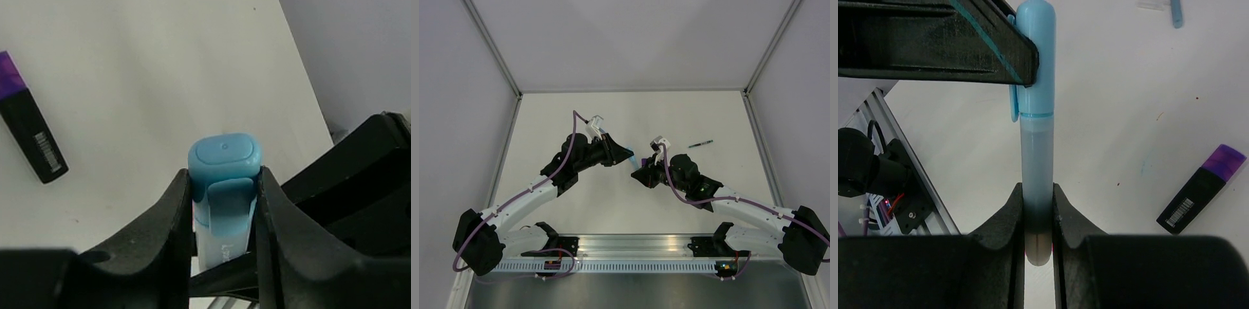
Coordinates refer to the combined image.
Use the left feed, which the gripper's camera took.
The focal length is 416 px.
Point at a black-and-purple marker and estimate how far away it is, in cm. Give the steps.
Position in the image: (21, 119)
Edge pixels: (6, 125), (36, 108)
Size in the image = sqrt((36 - 6)^2 + (125 - 108)^2) = 34 px
Actual size ≈ 2.5 cm
Depth = focal length * actual size / size in the image = 416 * 2.5 / 34 = 30.6 cm
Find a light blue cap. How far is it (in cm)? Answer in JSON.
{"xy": [224, 172], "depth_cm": 13.2}
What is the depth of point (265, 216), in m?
0.101
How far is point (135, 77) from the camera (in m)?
0.424
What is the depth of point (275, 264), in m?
0.071
